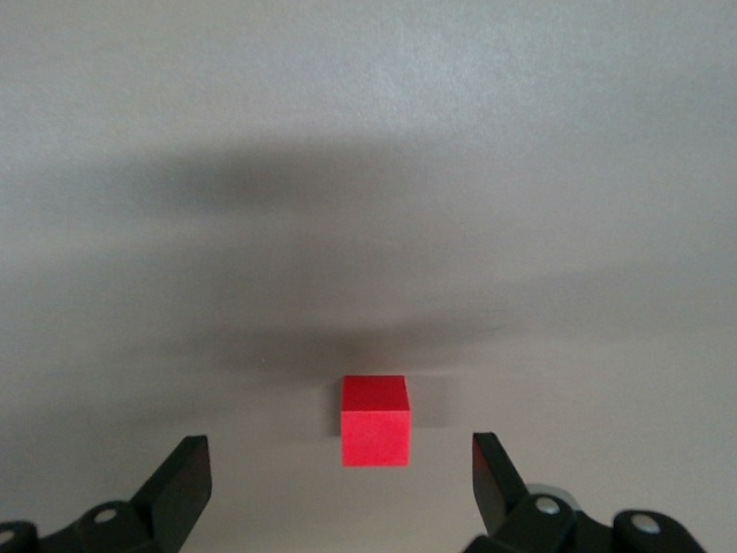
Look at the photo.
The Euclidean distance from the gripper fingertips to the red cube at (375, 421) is 6.7 centimeters.
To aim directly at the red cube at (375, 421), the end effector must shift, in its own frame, down.
